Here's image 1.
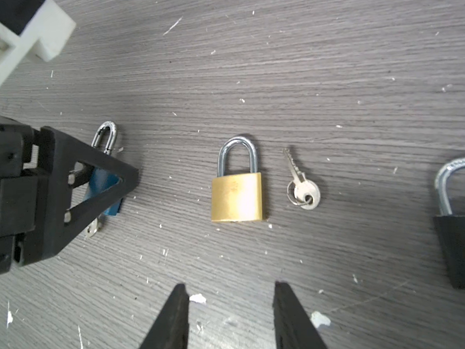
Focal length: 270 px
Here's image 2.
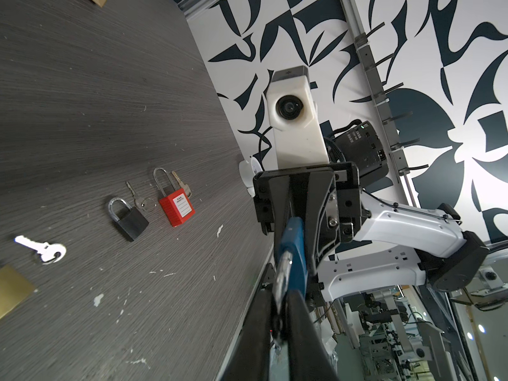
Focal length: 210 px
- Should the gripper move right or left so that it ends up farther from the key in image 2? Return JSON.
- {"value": "right"}
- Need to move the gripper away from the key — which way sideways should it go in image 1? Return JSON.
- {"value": "left"}
